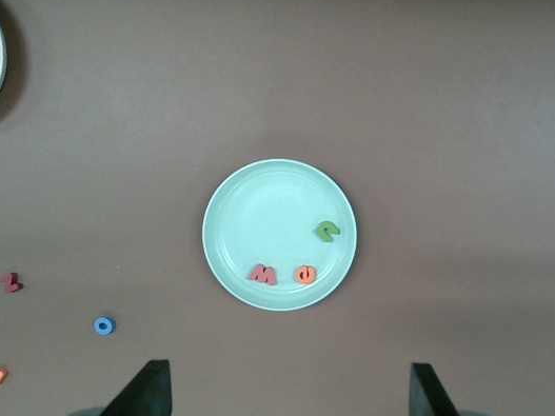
<question>Based on the hand-eye camera, up or down to aim at the blue plate at (265, 212)?</question>
<answer>up</answer>
<question>Camera-to-blue plate at (265, 212) range (inches)?</question>
<answer>21.2</answer>
<question>Is the blue plate at (265, 212) positioned to the left or right of the gripper in this frame?</question>
<answer>left</answer>
